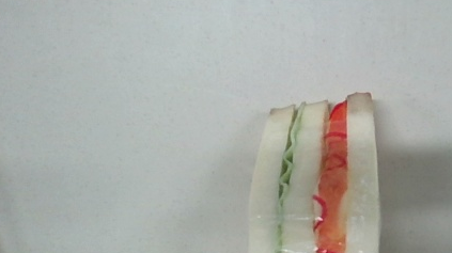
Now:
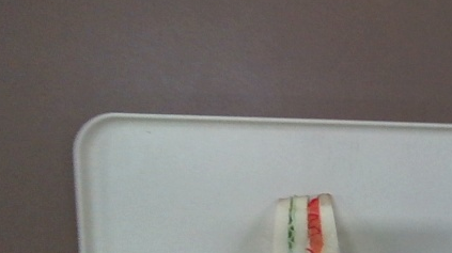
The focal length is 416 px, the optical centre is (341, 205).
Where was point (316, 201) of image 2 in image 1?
[343, 107]
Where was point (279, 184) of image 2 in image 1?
[275, 77]
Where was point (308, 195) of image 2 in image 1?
[328, 100]
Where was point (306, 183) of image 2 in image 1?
[323, 72]
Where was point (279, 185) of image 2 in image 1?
[275, 79]
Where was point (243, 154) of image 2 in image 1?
[203, 25]
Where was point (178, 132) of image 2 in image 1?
out of view
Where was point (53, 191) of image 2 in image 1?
out of view
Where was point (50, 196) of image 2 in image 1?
out of view
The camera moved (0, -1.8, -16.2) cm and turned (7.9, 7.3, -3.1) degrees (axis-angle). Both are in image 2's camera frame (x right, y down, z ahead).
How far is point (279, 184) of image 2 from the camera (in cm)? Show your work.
Same point in image 1: (275, 77)
Lens distortion: small
Without the rotation = (275, 77) rotated by (-7.9, -7.3, 3.1) degrees = (228, 130)
Disparity in y = 130 − 184 = -54 px
Pixels from centre = 130 − 205 = -75 px
Depth = (focal length × move down − pixels from centre × move ahead) / disparity = (416 × (-1.8) − (-75) × (-16.2)) / (-54) = (-748.8 − 1215) / (-54) = -1963.8 / (-54) = 36.4 cm
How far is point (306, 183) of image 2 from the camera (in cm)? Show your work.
Same point in image 1: (323, 72)
Lens distortion: small
Without the rotation = (323, 72) rotated by (-7.9, -7.3, 3.1) degrees = (276, 130)
Disparity in y = 130 − 183 = -53 px
Pixels from centre = 130 − 205 = -75 px
Depth = (focal length × move down − pixels from centre × move ahead) / disparity = (416 × (-1.8) − (-75) × (-16.2)) / (-53) = (-748.8 − 1215) / (-53) = -1963.8 / (-53) = 37.1 cm
